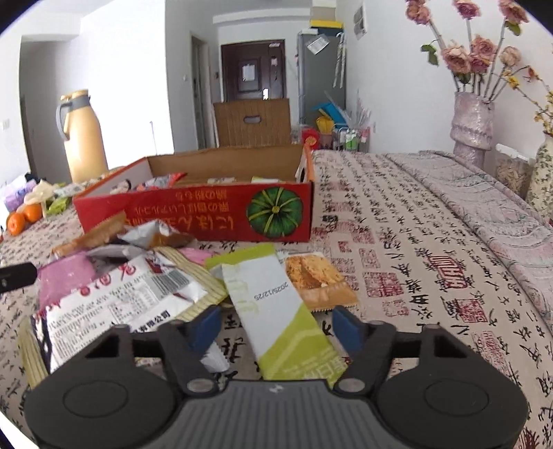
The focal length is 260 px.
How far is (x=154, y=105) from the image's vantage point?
229.4 cm

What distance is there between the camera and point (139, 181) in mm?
427

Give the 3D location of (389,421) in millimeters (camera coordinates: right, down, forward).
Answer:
(23, 36, 41)

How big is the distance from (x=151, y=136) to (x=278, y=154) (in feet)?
9.02

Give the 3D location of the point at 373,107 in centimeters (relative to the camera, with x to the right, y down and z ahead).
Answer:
(74.3, -110.6, 168.1)

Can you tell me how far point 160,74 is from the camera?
2.10 metres

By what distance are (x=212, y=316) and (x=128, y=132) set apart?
3226 mm

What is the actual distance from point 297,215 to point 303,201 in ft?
0.05

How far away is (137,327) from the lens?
14.9 cm

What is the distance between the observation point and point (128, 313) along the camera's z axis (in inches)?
5.97

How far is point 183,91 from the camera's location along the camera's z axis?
2639mm

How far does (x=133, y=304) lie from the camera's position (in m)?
0.16

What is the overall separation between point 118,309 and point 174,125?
2996 mm

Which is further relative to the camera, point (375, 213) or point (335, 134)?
point (335, 134)

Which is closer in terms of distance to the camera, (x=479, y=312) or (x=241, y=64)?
(x=479, y=312)

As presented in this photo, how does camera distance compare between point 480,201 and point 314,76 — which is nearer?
point 480,201

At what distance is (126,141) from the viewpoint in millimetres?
2497

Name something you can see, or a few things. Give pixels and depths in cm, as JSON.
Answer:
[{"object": "green-white packet", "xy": [277, 311], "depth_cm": 15.2}]
